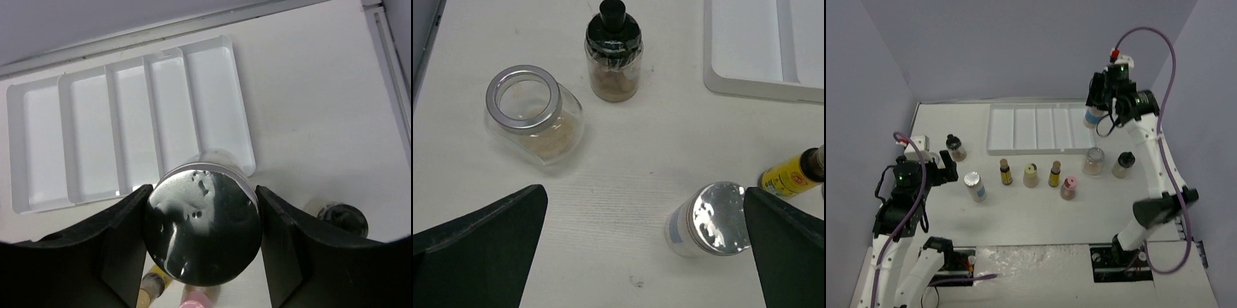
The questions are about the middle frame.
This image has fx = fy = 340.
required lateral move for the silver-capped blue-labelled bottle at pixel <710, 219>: Right.
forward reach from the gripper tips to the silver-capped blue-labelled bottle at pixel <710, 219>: 0.04 m.
